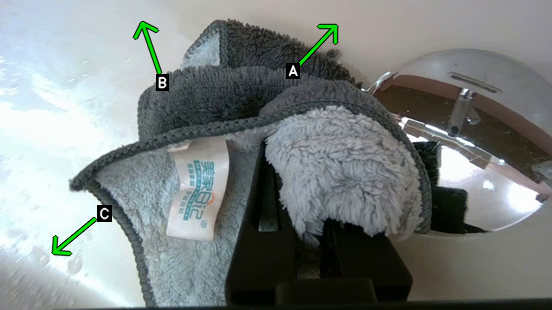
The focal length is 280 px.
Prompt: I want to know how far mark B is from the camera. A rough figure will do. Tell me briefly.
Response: It's 137 millimetres away.

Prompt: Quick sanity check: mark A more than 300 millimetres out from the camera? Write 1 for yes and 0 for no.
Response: 0

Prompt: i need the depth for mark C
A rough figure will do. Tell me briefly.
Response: Roughly 141 millimetres.

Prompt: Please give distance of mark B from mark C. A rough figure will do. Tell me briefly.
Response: ~125 millimetres

